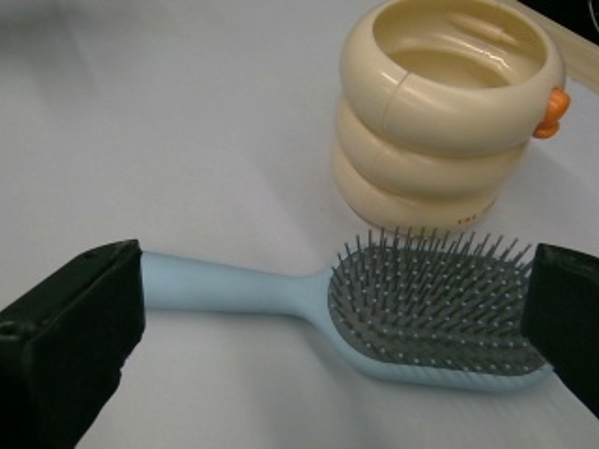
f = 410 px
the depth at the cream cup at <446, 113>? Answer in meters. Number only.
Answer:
0.169
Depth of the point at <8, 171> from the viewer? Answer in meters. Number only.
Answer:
0.272
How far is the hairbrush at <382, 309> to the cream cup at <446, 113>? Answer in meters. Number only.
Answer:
0.092
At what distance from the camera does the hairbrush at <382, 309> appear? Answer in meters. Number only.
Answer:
0.192
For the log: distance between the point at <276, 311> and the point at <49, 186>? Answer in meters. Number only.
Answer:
0.178
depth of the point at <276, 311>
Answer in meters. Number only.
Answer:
0.206
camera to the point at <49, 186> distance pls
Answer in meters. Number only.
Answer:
0.264
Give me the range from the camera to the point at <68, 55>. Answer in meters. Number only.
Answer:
0.350
